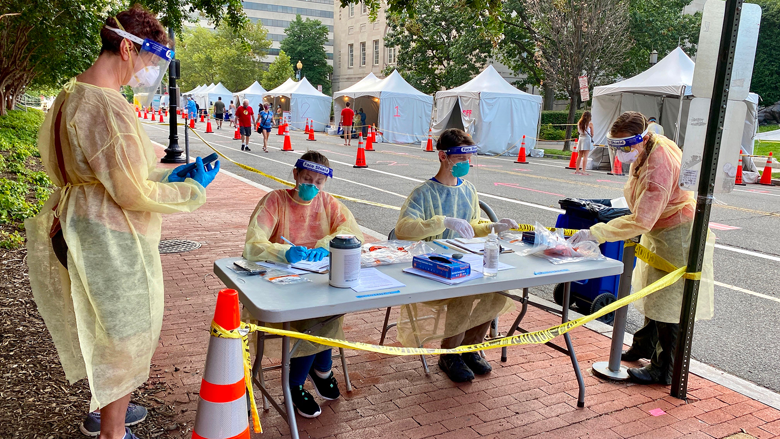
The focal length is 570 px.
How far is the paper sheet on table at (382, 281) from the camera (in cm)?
294.5
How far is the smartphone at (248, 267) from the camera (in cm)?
309.8
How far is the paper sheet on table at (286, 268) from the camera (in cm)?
316.8
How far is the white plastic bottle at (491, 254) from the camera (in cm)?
319.5
